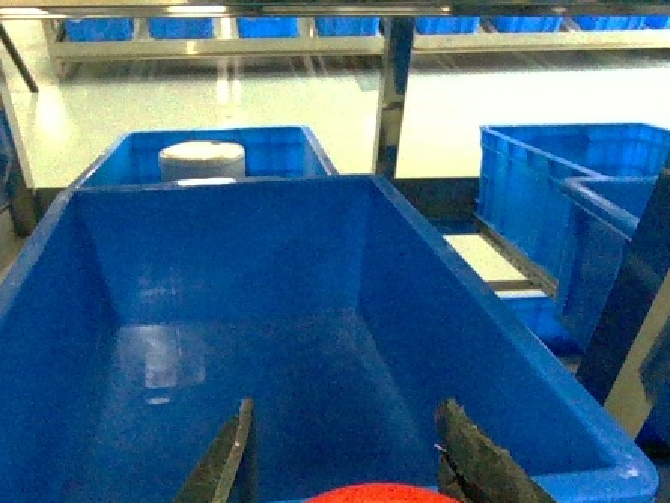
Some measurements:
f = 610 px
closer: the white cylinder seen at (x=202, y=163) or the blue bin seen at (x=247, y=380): The blue bin
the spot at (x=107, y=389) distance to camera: 60.5 cm
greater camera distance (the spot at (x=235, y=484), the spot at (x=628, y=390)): The spot at (x=628, y=390)
